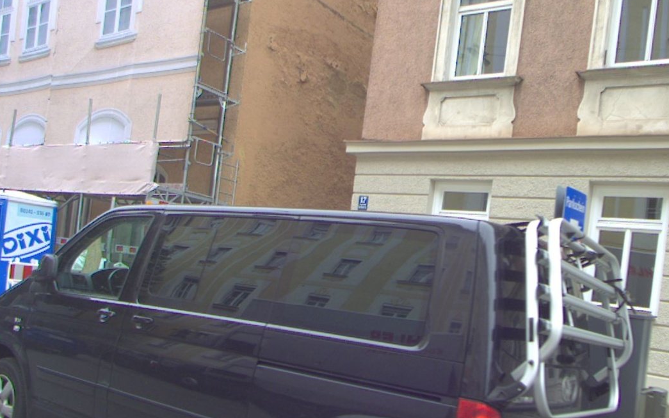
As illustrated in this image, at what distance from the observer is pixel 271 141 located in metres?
14.4

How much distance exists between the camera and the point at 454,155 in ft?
34.0

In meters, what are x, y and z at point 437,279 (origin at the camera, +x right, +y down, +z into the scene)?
(0.47, 0.31, 2.81)

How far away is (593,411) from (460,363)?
5.86ft

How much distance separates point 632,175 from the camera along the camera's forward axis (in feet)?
28.2

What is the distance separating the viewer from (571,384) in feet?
10.2

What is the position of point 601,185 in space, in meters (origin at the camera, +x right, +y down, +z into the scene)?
(3.88, -0.33, 9.00)

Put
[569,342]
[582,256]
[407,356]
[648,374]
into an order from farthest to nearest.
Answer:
[648,374] > [582,256] > [407,356] > [569,342]

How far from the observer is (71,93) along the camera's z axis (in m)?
15.2

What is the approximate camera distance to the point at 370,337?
111 inches

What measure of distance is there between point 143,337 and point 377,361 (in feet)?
5.74

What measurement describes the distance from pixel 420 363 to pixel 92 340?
236cm

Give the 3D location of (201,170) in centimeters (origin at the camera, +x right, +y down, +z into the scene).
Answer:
(-286, -76, 1419)

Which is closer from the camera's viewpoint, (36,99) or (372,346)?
(372,346)

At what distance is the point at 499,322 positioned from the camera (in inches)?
106

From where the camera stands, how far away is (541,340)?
2559 mm

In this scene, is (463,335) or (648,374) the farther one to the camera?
(648,374)

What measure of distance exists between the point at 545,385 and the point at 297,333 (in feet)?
3.93

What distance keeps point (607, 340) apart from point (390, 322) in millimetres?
1617

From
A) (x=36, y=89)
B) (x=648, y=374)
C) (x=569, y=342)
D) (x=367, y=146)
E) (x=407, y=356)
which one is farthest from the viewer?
(x=36, y=89)

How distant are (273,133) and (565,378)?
1190cm

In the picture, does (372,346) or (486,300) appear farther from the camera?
(372,346)

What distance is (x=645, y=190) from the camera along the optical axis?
8.64 m
